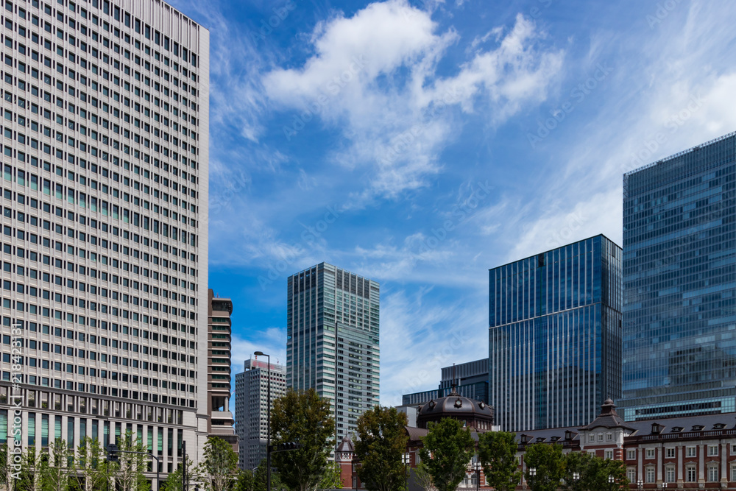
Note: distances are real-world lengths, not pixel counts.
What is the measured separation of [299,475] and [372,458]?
41.6 ft

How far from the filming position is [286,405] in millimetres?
67875

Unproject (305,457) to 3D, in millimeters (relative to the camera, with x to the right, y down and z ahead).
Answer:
(-5482, 18467, 67000)

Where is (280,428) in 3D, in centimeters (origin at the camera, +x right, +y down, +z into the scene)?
(-775, 1628, 6831)

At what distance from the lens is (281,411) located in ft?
224

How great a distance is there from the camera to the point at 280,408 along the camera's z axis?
224 ft

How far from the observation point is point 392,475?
78688 millimetres

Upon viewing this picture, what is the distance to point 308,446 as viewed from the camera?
67188mm

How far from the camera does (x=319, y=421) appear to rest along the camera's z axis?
68375 millimetres

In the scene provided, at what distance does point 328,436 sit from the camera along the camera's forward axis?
70.4 metres

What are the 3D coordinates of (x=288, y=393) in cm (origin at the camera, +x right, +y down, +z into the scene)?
(-708, 1324, 6881)

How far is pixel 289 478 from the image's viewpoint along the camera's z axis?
68.2 m

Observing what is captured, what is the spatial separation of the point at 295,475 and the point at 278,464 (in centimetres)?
180

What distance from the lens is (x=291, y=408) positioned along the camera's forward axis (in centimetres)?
6794

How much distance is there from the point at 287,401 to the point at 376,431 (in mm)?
15136
